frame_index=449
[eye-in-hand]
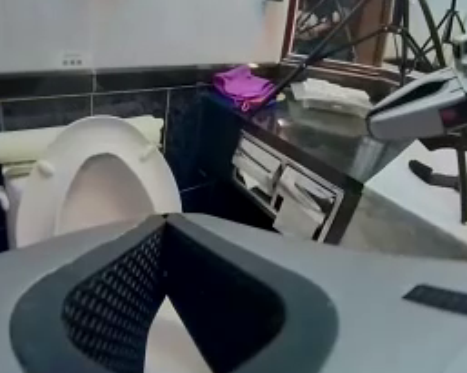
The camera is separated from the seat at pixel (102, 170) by 53.3cm.
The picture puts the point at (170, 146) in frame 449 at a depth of 86.7cm.
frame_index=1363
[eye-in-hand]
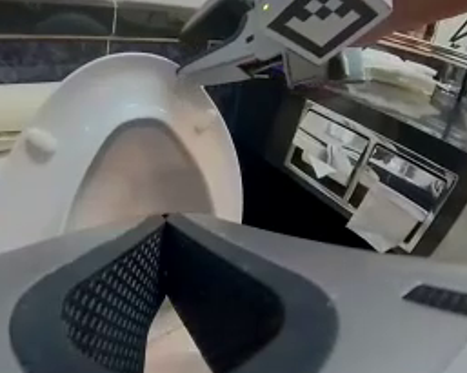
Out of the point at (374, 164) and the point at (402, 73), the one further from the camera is the point at (402, 73).
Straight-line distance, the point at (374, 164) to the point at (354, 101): 11.9cm.
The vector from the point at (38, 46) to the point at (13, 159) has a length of 22.5cm.
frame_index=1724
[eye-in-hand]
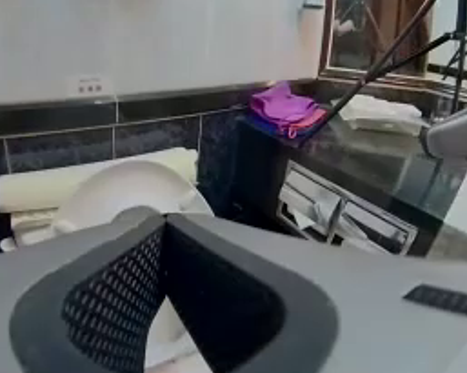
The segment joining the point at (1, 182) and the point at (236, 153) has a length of 60.8cm.
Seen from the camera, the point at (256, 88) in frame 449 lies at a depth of 80.5cm.
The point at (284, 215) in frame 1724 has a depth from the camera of 74.8cm.
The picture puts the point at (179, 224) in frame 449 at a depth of 10.9cm.
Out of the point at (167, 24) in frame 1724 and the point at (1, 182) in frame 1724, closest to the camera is the point at (1, 182) in frame 1724.
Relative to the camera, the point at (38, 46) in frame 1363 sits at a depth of 31.6cm.
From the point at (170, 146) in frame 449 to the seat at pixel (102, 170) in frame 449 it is 35.5cm.
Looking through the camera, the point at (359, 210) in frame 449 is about 57.5cm away.
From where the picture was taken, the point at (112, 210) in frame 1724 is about 43.7cm away.
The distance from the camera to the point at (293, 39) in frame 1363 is 16.7cm.
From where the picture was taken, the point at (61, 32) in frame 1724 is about 37.5cm away.
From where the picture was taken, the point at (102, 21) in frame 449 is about 50.9cm away.
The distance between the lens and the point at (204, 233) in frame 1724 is 10.6cm.
